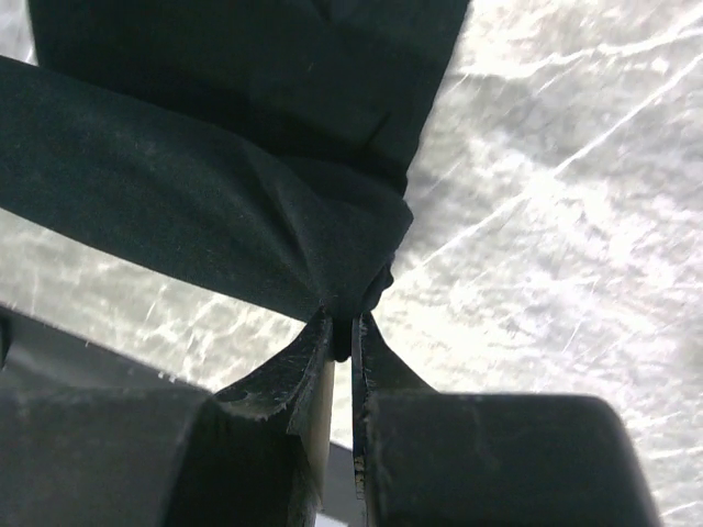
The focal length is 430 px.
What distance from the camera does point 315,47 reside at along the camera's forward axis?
0.235 meters

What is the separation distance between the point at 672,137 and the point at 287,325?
291mm

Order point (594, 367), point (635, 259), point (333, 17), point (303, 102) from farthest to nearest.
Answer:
point (594, 367) > point (635, 259) > point (303, 102) > point (333, 17)

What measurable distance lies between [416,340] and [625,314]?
152mm

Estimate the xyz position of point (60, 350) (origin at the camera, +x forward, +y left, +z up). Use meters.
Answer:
(0.409, 0.287, -0.086)

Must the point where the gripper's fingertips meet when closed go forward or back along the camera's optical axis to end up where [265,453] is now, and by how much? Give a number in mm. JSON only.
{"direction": "back", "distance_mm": 99}

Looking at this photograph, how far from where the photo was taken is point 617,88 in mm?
236

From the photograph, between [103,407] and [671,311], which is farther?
[671,311]

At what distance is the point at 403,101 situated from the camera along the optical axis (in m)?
0.248

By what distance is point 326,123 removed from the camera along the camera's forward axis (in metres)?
0.253

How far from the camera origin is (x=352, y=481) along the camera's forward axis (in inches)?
2.36

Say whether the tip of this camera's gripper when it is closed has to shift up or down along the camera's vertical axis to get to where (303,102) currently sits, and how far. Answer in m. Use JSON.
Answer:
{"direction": "up", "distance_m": 0.110}

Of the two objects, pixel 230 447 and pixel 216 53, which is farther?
pixel 216 53

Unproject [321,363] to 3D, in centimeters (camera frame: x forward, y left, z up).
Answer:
(9.6, 0.9, -2.3)

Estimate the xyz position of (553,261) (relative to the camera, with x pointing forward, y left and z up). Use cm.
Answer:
(29.3, -13.2, 0.0)

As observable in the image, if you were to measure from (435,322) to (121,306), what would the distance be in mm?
268

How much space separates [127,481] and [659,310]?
1.159 ft

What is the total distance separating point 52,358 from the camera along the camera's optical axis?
41.5 cm

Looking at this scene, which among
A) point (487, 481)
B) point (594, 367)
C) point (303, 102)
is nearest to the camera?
point (487, 481)

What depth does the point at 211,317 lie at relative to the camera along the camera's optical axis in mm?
362

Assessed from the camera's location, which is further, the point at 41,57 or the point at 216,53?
the point at 41,57

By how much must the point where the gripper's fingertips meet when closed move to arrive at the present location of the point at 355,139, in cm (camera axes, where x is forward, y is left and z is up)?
(10.7, -0.2, 9.1)

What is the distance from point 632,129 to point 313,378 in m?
0.249

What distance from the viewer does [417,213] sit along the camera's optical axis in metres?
0.289

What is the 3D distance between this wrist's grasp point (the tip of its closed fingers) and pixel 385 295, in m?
0.178

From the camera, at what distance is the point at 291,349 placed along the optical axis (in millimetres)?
102

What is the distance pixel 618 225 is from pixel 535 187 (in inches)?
2.40
